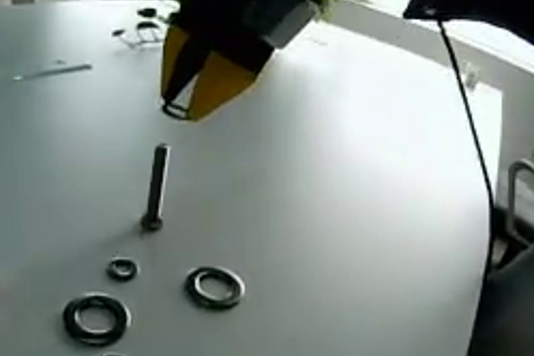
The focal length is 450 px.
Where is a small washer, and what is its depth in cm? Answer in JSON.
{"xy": [200, 275], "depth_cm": 28.0}
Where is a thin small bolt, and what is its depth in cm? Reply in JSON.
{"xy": [151, 221], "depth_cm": 31.8}
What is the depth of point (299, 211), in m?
0.383
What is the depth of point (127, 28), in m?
0.928
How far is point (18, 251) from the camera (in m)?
0.265
